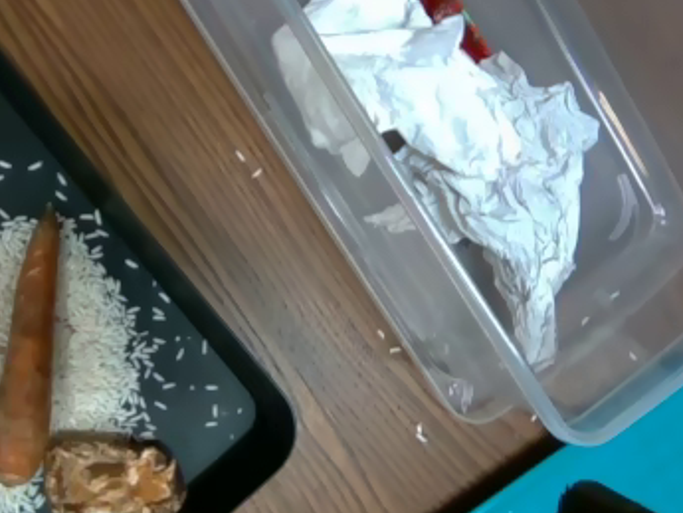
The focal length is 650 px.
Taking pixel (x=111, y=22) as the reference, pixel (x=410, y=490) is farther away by 48 mm.
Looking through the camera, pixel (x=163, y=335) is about 310 mm away.
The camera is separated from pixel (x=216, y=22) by 321 mm.
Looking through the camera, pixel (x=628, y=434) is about 400 mm away.
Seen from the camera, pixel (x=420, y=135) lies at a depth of 314 mm.
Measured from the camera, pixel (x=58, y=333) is 291 mm away.
